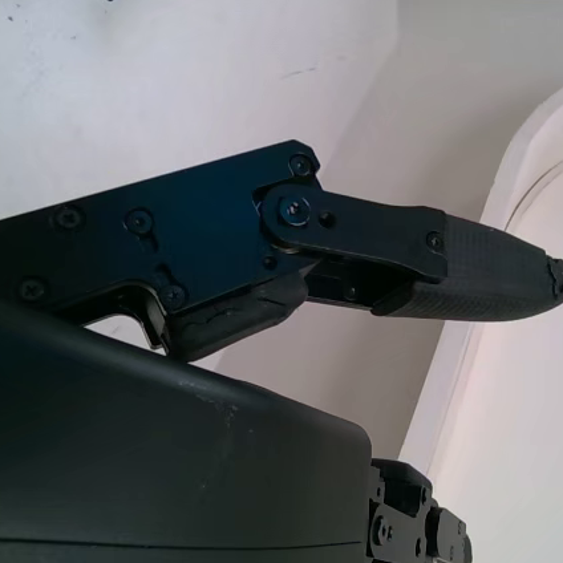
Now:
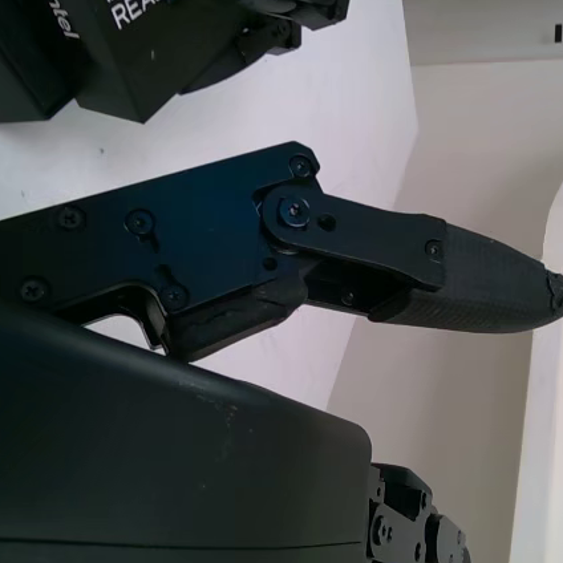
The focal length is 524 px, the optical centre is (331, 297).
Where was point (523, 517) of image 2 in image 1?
[417, 419]
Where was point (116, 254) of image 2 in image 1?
on the gripper
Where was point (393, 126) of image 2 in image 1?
[368, 38]
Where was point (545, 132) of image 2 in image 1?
[522, 72]
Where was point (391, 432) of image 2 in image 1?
[318, 336]
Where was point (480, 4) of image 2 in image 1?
out of view
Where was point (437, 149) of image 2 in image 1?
[414, 73]
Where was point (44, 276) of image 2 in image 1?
on the gripper
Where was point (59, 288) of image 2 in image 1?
on the gripper
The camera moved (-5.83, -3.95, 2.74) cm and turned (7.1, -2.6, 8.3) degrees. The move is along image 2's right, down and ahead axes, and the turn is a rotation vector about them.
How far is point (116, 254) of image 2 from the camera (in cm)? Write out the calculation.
Same point in image 1: it moves with the camera, so can't triangulate
Estimated depth ≈ 7.5 cm
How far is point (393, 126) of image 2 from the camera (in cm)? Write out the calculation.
Same point in image 1: (368, 38)
Lens distortion: small
With the camera's turn undone = (368, 38) rotated by (-7.1, 2.6, -8.3) degrees = (358, 110)
Shift in x = 358 - 393 = -35 px
Pixels from centre = 358 - 331 = 27 px
Depth = (focal length * move right - pixels from centre * move ahead) / shift = (524 * (-5.83) - 27 * 2.74) / (-35) = (-3054.92 - 73.98) / (-35) = -3128.9 / (-35) = 89.4 cm
